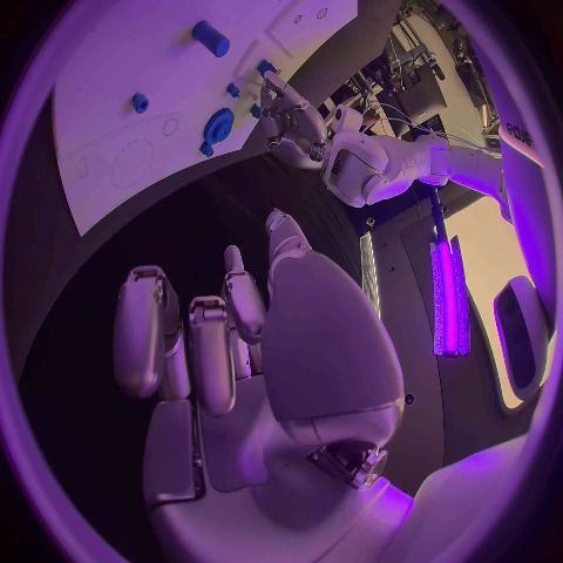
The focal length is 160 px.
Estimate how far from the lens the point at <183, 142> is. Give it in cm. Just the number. 18.8
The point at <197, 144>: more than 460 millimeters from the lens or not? no
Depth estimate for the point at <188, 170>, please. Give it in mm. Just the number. 284
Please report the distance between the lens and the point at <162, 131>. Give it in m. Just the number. 0.136
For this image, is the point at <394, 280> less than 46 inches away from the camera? no
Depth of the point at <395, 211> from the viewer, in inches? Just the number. 86.7
